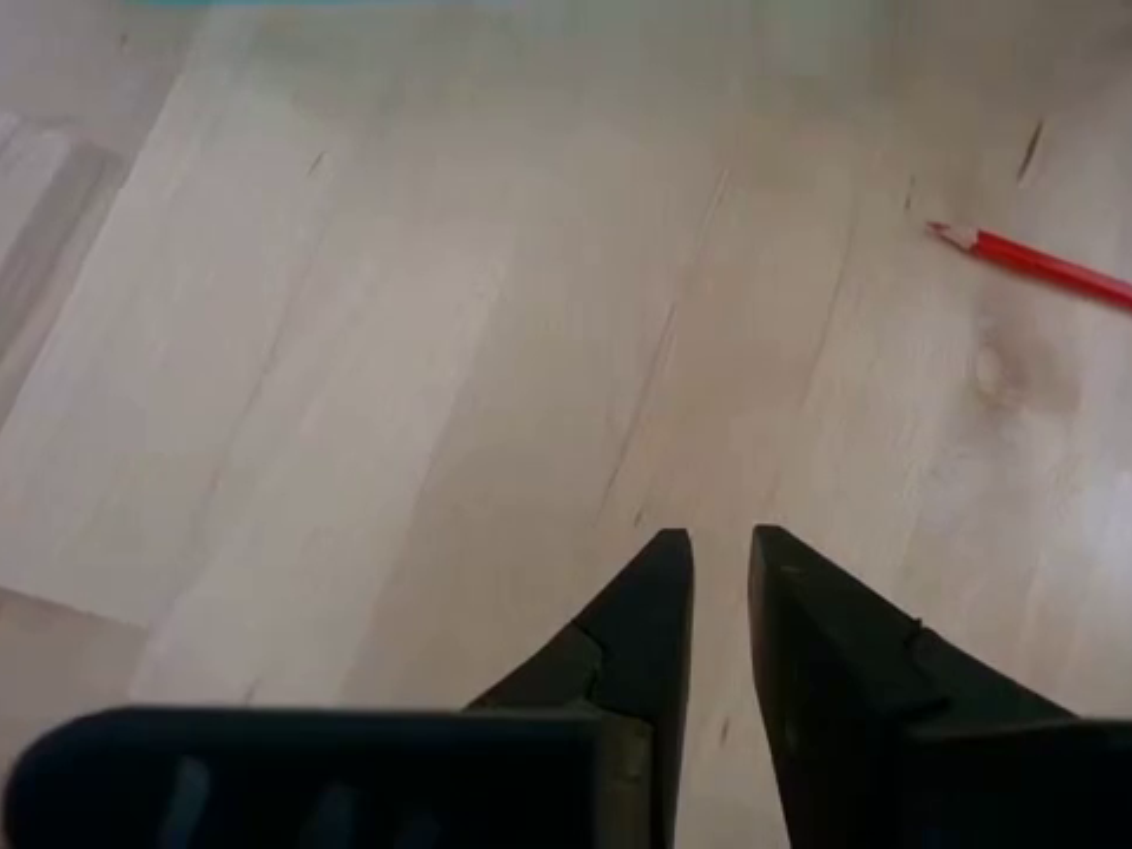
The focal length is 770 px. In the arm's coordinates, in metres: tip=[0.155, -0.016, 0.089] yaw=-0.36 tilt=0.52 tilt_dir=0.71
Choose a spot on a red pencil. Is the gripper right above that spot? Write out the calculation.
Red pencil: at (982, 244)
Spot straight below the gripper: (583, 539)
Error right in the image ≈ 0.132 m
Error up in the image ≈ 0.095 m
Image right, in the arm's axes = (cos(yaw), sin(yaw)) = (cos(-0.36), sin(-0.36)) = (0.936, -0.352)
Image up, in the arm's axes = (-sin(yaw), cos(yaw)) = (0.352, 0.936)
Move = error right * image right + error up * image up = 0.132 * (0.936, -0.352) + 0.095 * (0.352, 0.936) = (0.157, 0.042) m
Target = tip + move = (0.155, -0.016) + (0.157, 0.042) = (0.312, 0.026) m
Length of the move = sqrt(0.157^2 + 0.042^2) = 0.163 m
Lined up (within 0.02 m)? 0.163 >= 0.02, so no
